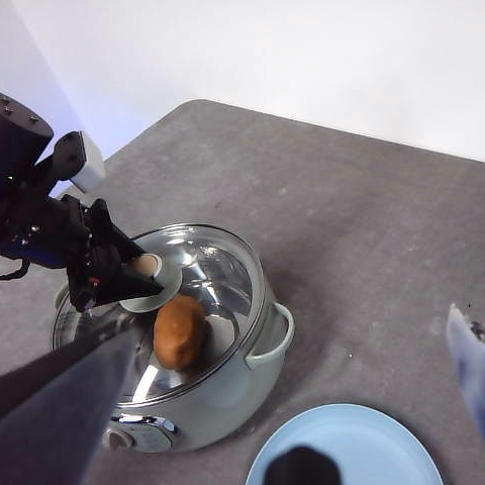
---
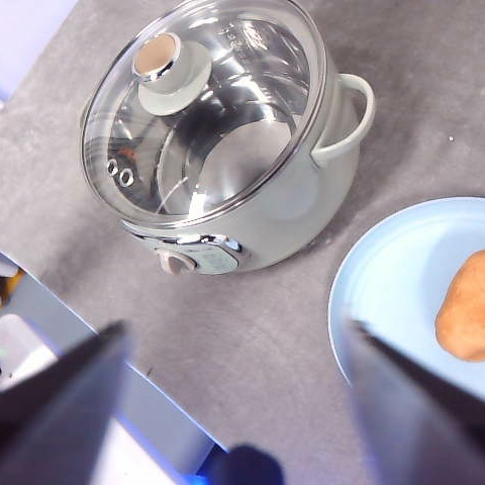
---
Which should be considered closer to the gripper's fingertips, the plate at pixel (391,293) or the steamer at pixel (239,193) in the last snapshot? the steamer
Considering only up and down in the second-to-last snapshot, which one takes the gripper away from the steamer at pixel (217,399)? up
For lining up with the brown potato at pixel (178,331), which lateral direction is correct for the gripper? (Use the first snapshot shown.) left
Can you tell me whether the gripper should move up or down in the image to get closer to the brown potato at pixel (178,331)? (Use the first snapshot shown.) down
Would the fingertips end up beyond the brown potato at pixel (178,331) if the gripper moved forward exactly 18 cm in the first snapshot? no
